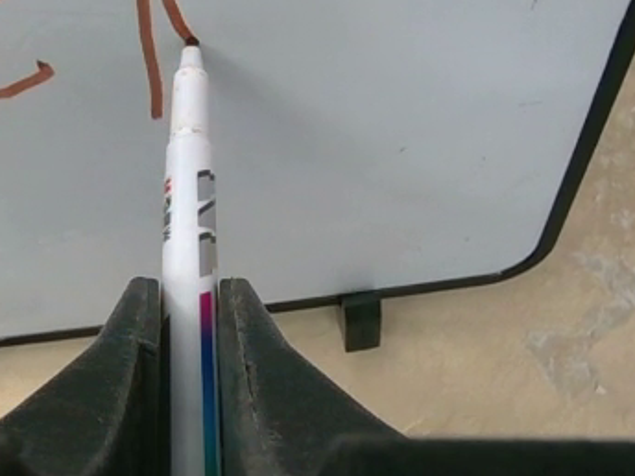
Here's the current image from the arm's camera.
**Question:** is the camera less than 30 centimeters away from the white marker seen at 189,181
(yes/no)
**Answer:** yes

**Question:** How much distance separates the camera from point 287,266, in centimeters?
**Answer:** It's roughly 25.9 centimeters from the lens.

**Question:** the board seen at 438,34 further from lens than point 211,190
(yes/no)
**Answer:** yes

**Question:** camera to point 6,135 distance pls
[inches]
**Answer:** Its depth is about 7.6 inches.

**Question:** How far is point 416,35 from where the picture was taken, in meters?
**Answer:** 0.193 meters.

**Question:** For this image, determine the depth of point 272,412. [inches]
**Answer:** That's 3.3 inches.

